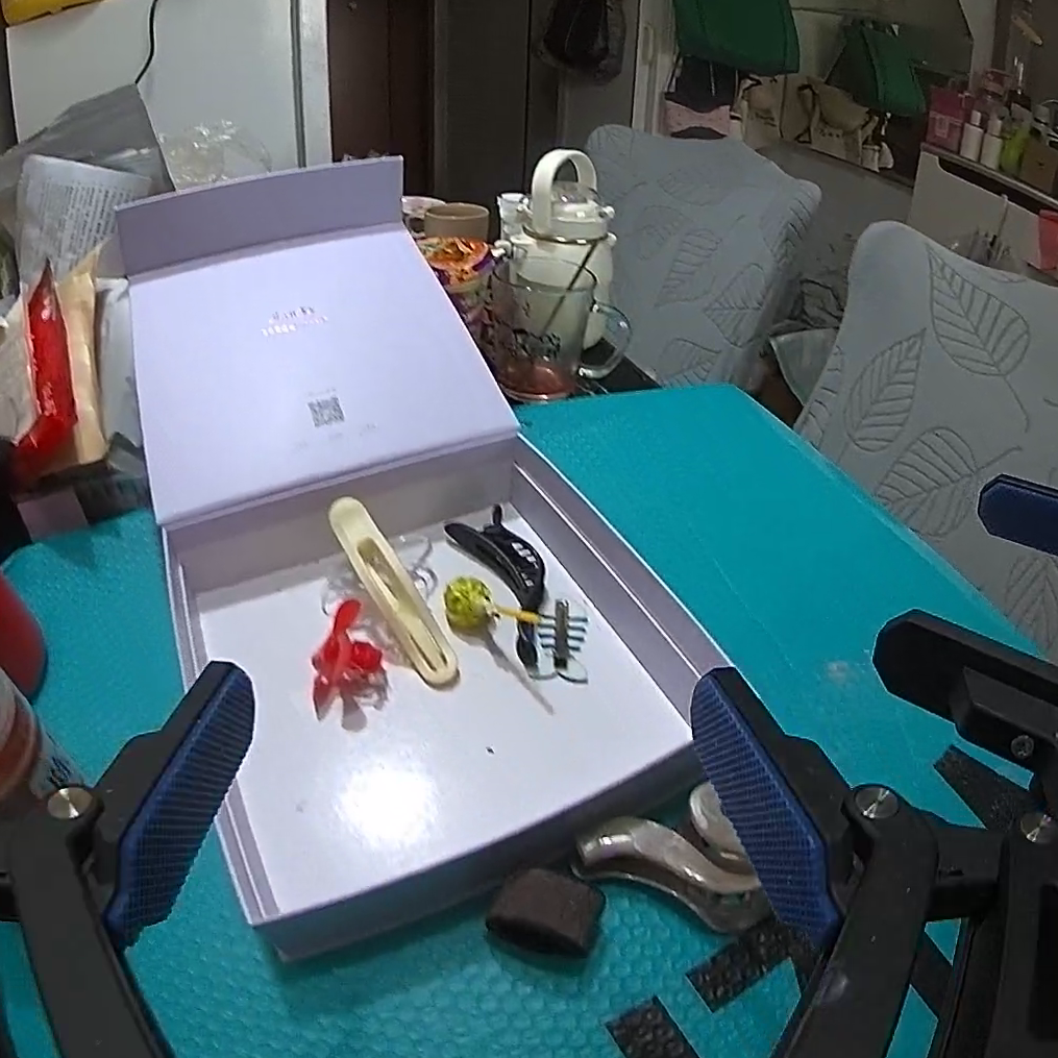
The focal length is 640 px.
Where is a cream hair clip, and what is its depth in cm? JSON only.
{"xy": [392, 609], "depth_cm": 31.4}
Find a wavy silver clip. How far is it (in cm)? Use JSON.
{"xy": [668, 859], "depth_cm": 21.1}
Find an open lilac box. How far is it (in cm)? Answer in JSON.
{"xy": [470, 875], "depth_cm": 20.8}
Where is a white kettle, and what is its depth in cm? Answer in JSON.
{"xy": [569, 234], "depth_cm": 54.2}
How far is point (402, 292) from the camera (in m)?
0.436
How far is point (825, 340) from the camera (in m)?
1.590
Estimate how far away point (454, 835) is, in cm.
25.0
